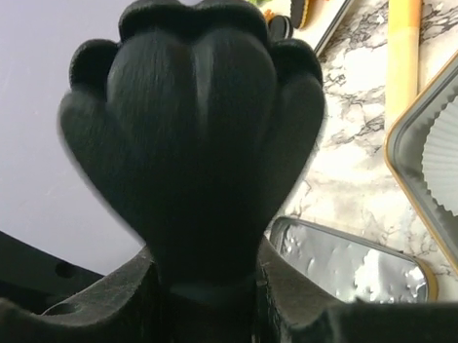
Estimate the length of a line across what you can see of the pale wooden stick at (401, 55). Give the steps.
Physical size ≈ 2.2 cm
Opposite edges: (387, 55), (418, 56)
Apparent size = √((418 − 387)² + (56 − 55)²) = 31 px
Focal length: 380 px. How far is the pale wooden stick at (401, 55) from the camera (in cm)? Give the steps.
Distance from the camera = focal length × physical size ÷ apparent size = 380 × 2.2 ÷ 31 = 27.0 cm
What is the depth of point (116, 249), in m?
0.73
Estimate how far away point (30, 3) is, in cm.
64.2
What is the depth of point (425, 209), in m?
0.21
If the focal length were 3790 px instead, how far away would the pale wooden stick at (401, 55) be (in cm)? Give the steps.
Distance from the camera = focal length × physical size ÷ apparent size = 3790 × 2.2 ÷ 31 = 269.0 cm
